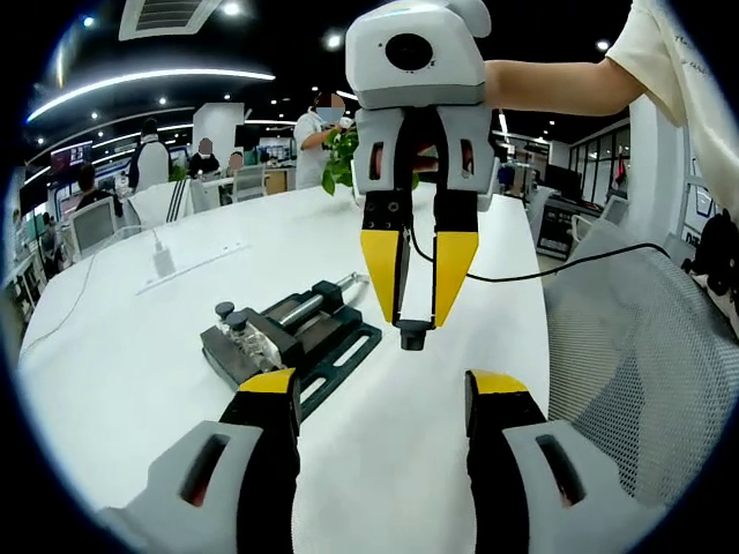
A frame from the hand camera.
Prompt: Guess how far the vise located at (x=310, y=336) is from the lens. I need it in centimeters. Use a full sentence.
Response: Looking through the camera, the vise located at (x=310, y=336) is about 21.1 cm away.

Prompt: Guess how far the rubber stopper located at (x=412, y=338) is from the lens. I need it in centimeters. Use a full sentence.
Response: Looking through the camera, the rubber stopper located at (x=412, y=338) is about 11.4 cm away.

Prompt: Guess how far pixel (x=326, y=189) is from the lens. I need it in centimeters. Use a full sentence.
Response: Looking through the camera, pixel (x=326, y=189) is about 71.0 cm away.

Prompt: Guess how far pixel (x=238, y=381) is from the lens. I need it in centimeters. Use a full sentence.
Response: Looking through the camera, pixel (x=238, y=381) is about 13.8 cm away.

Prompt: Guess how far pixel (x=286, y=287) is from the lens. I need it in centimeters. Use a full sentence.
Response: Looking through the camera, pixel (x=286, y=287) is about 33.8 cm away.

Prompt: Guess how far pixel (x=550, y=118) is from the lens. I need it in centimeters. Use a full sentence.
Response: Looking through the camera, pixel (x=550, y=118) is about 385.0 cm away.

